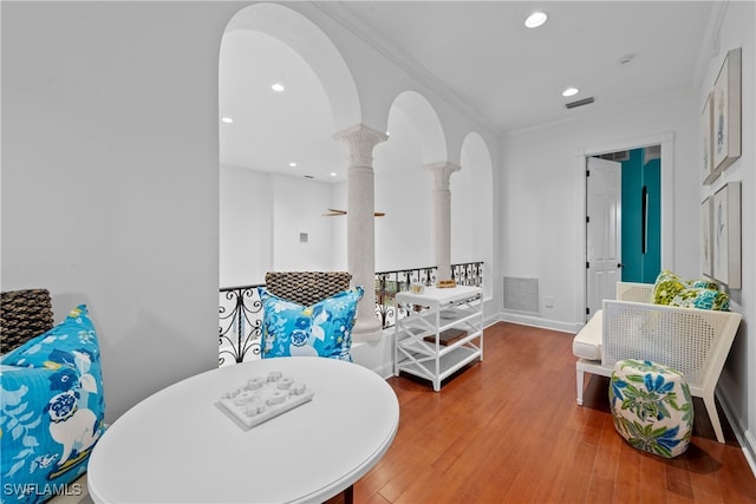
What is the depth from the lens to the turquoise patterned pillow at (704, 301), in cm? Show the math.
Edges: (674, 297), (729, 302)
Actual size parallel to the image plane ~ 36.2 cm
Size in the image = sqrt((729 - 674)**2 + (302 - 297)**2) = 55 px
Focal length ~ 320 px
Depth = focal length * actual size / size in the image = 320 * 36.2 / 55 = 210.6 cm
